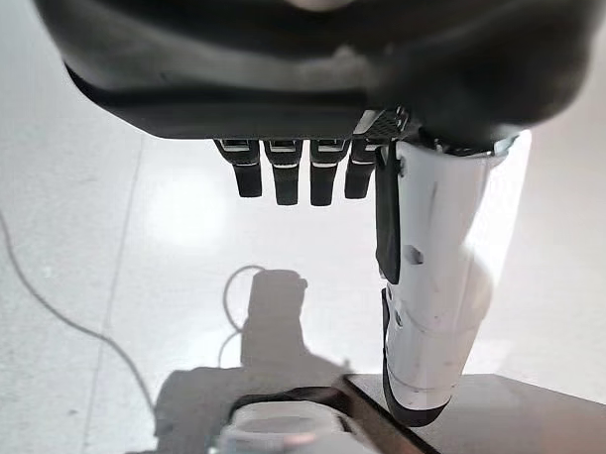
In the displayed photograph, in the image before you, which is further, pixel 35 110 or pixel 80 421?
pixel 35 110

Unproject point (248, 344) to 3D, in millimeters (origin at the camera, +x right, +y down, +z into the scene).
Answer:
(-91, 197, 545)

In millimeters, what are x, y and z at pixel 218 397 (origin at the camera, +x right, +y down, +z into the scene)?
(-131, 266, 508)

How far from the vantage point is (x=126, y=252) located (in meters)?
0.585

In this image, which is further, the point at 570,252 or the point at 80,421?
the point at 570,252

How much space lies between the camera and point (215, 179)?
668 millimetres

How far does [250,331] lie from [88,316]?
10.36 inches

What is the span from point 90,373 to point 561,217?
0.966m

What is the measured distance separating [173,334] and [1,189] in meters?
0.432

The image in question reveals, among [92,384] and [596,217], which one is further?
[596,217]

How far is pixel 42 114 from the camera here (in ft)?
2.252

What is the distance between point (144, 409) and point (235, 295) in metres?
0.211

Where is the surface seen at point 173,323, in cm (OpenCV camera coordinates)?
(-21.7, 16.2, 54.4)

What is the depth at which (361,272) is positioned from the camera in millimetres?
621

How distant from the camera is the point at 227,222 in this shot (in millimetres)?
632

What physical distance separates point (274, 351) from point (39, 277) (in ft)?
1.366

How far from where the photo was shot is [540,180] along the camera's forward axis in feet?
2.464

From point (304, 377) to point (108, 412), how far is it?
29.7cm

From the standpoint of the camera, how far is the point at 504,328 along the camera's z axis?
59.9cm

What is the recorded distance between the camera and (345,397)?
19.77 inches

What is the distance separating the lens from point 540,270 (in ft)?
2.159
